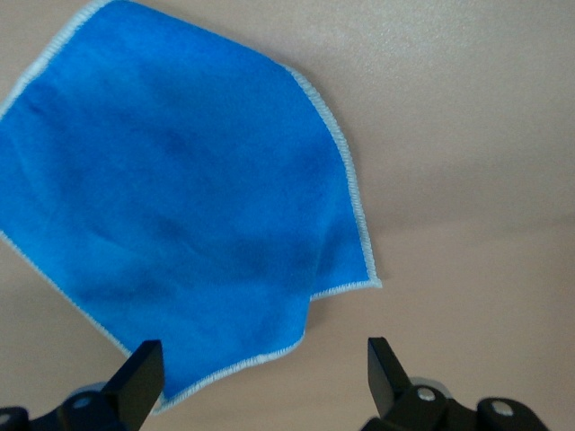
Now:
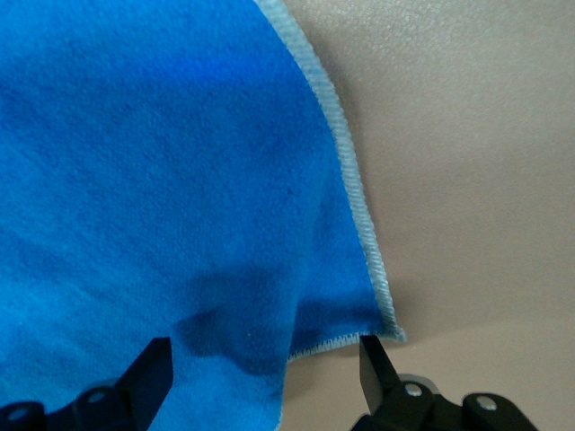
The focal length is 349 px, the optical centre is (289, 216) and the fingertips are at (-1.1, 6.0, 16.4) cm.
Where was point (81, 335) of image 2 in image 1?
[182, 277]
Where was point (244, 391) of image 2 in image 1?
[284, 311]
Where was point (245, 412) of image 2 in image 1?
[285, 324]
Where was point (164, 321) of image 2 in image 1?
[236, 270]
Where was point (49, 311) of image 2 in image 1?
[167, 260]
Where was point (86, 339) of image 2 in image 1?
[185, 280]
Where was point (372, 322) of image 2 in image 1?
[362, 275]
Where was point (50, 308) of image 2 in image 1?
[168, 258]
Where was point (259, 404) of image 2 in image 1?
[293, 319]
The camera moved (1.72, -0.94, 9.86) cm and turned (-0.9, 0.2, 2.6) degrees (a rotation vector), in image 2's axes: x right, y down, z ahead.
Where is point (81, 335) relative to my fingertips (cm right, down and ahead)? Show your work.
In image 1: (182, 277)
Lens distortion: small
With the camera's turn undone = (182, 277) rotated by (0.9, -0.2, -2.6) degrees = (184, 276)
Shift in x = 184 - 81 = 103 px
Pixels from centre = 184 - 289 = -105 px
Depth = (focal length * move right - pixels from centre * move ahead) / shift = (349 * 1.72 - (-105) * 9.86) / 103 = (600.28 - (-1035.3)) / 103 = 1635.58 / 103 = 15.9 cm
Right of the camera = (x - centre x) * depth / focal length = (81 - 289) * 15.9 / 349 = -9.5 cm
Down from the camera = (y - centre y) * depth / focal length = (335 - 216) * 15.9 / 349 = 5.4 cm
From the fingertips = (right, down, depth) - fingertips = (-9.5, 5.4, 15.9) - (-1.1, 6.0, 16.4) = (-8.4, -0.6, -0.5) cm
Would the fingertips close on that exact spot? no
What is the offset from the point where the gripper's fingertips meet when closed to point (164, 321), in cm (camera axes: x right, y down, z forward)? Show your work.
In image 1: (236, 270)
Lens distortion: small
With the camera's turn undone = (236, 270) rotated by (0.9, -0.2, -2.6) degrees = (237, 267)
Shift in x = 237 - 164 = 73 px
Pixels from centre = 237 - 289 = -52 px
Depth = (focal length * move right - pixels from centre * move ahead) / shift = (349 * 1.72 - (-52) * 9.86) / 73 = (600.28 - (-512.72)) / 73 = 1113 / 73 = 15.2 cm
Right of the camera = (x - centre x) * depth / focal length = (164 - 289) * 15.2 / 349 = -5.4 cm
Down from the camera = (y - centre y) * depth / focal length = (321 - 216) * 15.2 / 349 = 4.6 cm
From the fingertips = (right, down, depth) - fingertips = (-5.4, 4.6, 15.2) - (-1.1, 6.0, 16.4) = (-4.3, -1.4, -1.2) cm
Would the fingertips close on that exact spot? maybe
